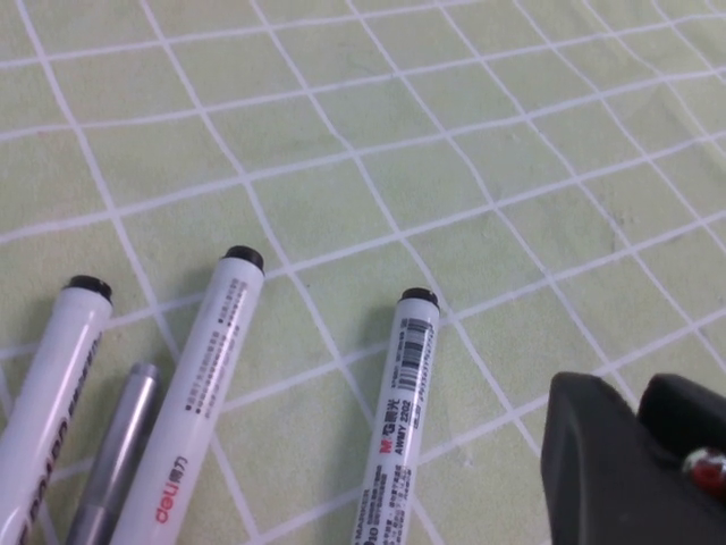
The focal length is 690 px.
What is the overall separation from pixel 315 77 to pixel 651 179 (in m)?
0.159

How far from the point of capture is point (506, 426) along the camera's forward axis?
0.230 meters

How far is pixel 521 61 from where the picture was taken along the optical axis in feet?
1.114

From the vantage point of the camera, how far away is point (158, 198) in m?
0.243

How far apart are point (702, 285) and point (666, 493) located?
0.797 ft

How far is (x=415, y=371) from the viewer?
0.217 m

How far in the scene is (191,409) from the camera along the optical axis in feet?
0.626

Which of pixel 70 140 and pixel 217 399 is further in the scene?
pixel 70 140

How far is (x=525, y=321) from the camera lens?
25.5 centimetres

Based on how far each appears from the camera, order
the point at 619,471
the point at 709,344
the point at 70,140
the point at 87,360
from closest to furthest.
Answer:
the point at 619,471 → the point at 87,360 → the point at 70,140 → the point at 709,344

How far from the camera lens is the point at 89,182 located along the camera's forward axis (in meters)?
0.239

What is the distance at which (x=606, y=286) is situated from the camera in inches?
10.82

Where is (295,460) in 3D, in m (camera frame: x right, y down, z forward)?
(-0.018, 0.053, 0.205)

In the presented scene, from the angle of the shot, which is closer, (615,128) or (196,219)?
(196,219)

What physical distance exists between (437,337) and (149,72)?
154 millimetres

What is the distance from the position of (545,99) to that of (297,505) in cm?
22.6

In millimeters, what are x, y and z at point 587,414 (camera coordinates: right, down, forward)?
(32, 18, 96)

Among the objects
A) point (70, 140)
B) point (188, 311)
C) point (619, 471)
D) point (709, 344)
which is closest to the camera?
point (619, 471)

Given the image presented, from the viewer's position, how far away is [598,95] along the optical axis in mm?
341

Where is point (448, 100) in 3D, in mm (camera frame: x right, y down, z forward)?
(42, -82, 311)

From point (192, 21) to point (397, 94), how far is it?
93mm

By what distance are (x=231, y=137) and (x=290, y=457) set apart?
12.7cm

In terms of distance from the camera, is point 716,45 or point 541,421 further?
point 716,45
